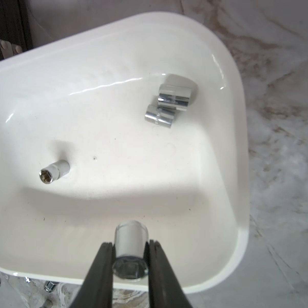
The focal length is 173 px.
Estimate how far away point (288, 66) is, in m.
0.13
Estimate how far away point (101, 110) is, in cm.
16.8
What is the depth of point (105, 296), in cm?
6.7
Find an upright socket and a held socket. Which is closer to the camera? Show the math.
Upright socket: at (53, 172), depth: about 17.0 cm
Held socket: at (130, 236), depth: about 9.0 cm
Comparison: 9.0 < 17.0
Closer: held socket
